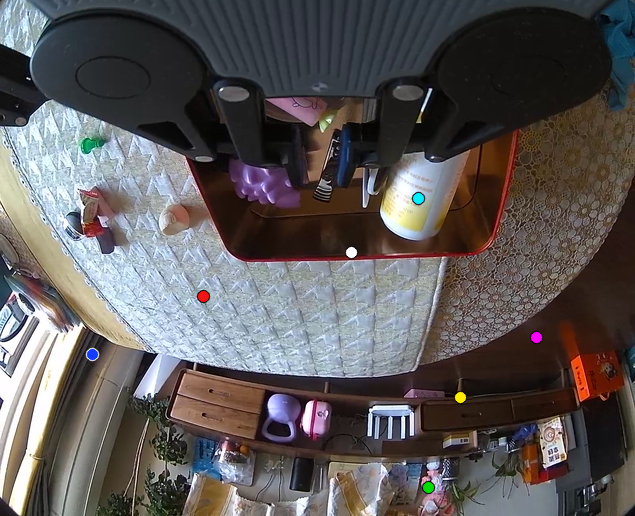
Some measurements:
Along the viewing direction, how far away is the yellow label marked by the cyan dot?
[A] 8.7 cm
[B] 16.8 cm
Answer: B
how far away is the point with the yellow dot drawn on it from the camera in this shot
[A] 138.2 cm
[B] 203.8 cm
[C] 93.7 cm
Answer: A
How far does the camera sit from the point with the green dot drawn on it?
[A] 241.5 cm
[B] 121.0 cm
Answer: B
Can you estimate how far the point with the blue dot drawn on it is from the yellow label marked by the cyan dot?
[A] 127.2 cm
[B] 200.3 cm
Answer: B
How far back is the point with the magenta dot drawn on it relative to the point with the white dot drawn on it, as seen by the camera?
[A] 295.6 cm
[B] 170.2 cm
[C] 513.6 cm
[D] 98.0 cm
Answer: D
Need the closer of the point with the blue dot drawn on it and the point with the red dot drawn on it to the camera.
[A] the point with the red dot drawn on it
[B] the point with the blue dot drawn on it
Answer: A
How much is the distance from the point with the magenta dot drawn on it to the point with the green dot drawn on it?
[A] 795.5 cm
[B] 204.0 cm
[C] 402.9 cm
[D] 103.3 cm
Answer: D
